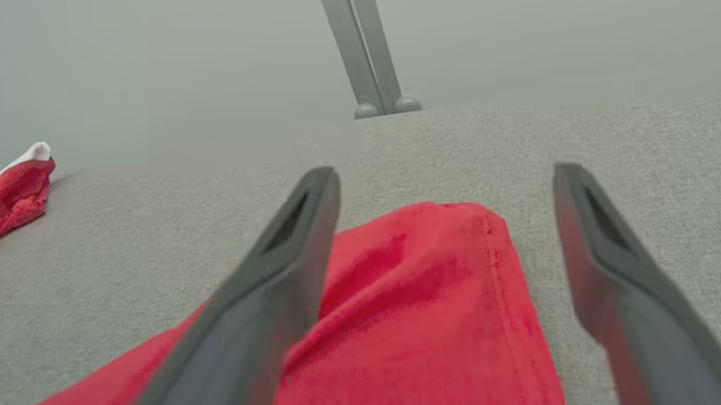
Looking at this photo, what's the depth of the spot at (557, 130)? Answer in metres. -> 0.372
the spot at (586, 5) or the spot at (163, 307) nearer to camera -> spot at (163, 307)
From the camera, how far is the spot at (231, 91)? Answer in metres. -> 0.867
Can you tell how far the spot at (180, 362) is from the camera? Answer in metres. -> 0.072
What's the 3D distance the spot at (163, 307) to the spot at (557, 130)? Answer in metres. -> 0.282
